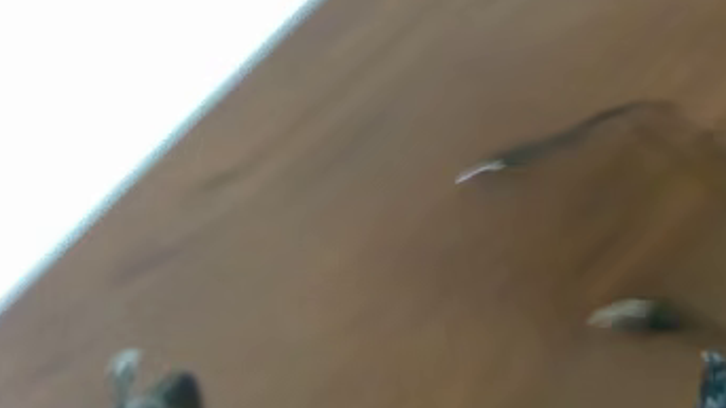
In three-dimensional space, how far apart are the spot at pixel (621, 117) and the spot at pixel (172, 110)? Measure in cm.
33.3 cm

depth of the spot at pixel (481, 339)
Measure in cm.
33.9 cm

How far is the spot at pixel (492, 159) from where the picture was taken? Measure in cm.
38.8 cm

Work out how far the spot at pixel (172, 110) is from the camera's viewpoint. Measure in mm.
534 mm

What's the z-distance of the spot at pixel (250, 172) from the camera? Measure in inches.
19.3 in

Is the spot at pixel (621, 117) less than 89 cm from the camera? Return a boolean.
true

